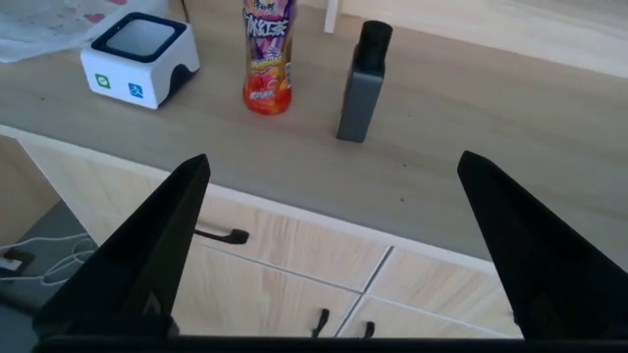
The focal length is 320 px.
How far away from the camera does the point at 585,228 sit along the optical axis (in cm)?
36.4

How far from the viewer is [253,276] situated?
45.8 cm

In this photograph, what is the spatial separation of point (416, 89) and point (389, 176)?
0.640 ft

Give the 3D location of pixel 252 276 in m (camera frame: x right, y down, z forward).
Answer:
(-0.083, 0.144, 0.460)

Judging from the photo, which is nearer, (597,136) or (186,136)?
(186,136)

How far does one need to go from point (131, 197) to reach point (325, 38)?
406 millimetres

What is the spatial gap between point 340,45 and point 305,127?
0.23 m

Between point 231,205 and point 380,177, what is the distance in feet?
0.57

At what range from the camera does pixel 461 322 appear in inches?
16.47

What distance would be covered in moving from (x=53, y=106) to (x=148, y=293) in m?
0.45

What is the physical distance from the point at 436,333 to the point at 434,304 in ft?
0.42

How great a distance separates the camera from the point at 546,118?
0.49 meters

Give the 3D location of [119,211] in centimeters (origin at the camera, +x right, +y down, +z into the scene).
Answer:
(-26.4, 4.9, 44.0)

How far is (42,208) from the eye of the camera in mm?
1302

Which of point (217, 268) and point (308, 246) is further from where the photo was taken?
point (217, 268)

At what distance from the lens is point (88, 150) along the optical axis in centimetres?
36.2

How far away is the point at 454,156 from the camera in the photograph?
412 millimetres

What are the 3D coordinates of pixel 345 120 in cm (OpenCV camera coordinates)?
(4.2, -6.6, 37.7)

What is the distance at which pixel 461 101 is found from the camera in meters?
0.49

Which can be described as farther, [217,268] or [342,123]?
[217,268]

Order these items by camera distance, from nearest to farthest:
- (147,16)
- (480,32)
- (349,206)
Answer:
(349,206) < (147,16) < (480,32)

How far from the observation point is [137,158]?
359 mm

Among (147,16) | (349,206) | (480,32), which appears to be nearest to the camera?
(349,206)
